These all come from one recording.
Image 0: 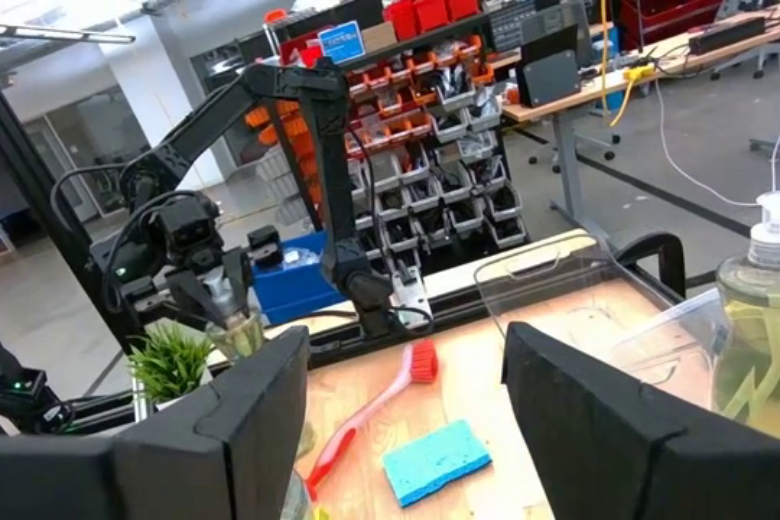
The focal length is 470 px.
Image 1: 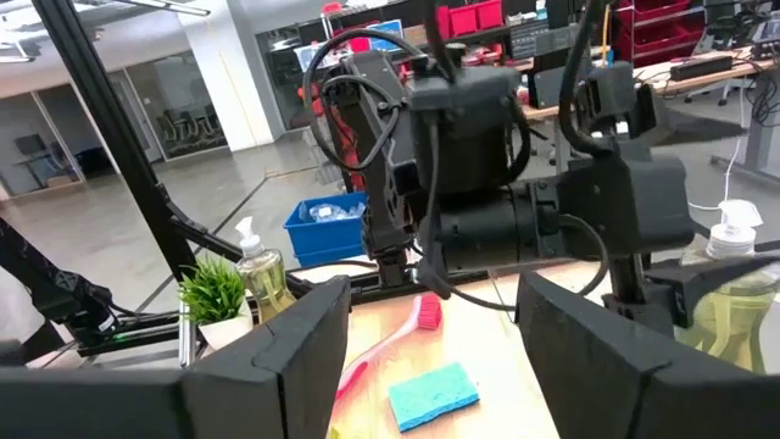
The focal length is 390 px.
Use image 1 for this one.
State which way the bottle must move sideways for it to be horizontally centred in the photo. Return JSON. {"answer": "right"}
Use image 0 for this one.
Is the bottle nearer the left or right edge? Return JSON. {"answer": "right"}
